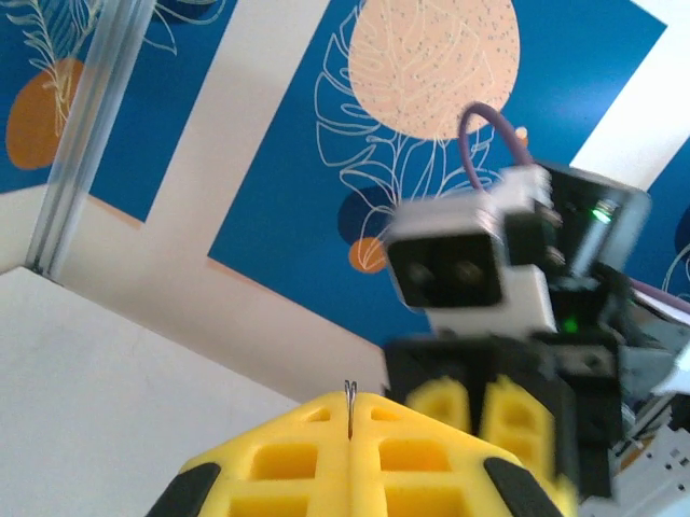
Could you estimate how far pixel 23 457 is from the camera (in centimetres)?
41.3

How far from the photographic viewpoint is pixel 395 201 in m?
0.653

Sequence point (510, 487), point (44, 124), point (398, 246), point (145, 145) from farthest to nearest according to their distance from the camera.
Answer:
point (145, 145), point (44, 124), point (398, 246), point (510, 487)

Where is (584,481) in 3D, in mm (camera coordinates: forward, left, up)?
(169, -96, -90)

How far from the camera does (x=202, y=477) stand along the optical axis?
60 millimetres

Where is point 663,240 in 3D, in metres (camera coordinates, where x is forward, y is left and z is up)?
(0.654, -0.495, 0.027)

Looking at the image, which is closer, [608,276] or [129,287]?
[608,276]

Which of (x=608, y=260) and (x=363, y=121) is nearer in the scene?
(x=608, y=260)

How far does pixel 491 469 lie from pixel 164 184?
68.7 centimetres

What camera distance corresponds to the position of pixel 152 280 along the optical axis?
0.709m

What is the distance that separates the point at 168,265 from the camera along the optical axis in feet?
2.298

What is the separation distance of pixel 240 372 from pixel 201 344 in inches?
3.38

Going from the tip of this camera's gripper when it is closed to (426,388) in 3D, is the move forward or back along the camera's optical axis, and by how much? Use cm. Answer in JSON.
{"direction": "forward", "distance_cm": 7.5}

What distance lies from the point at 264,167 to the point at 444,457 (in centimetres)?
61.7

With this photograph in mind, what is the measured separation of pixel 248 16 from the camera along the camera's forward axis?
58.2 centimetres

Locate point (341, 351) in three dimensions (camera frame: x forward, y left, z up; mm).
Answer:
(735, 8, -162)

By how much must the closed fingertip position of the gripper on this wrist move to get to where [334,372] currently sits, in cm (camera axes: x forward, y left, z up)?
(65.3, 2.1, -16.7)

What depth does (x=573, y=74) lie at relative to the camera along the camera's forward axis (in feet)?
1.930

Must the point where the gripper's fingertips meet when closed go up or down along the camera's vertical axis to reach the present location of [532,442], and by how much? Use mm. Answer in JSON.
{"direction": "down", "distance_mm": 24}

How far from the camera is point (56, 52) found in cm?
51.5

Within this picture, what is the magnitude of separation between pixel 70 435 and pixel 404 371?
0.444 meters

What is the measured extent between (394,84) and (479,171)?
179 millimetres

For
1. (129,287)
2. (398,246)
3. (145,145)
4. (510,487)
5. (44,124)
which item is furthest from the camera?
(129,287)

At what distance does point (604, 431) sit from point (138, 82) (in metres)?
0.686

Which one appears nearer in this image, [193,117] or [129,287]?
[193,117]

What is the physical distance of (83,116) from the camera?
0.605 metres

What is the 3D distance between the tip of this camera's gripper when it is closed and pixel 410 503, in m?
0.035
